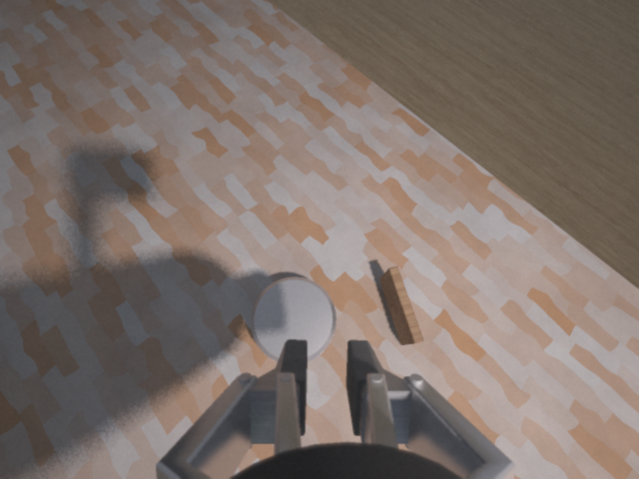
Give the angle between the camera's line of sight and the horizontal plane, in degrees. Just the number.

69

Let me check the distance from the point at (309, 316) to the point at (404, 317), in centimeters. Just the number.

9.3

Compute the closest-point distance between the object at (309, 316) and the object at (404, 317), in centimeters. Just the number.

6.2

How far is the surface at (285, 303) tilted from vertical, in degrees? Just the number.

90

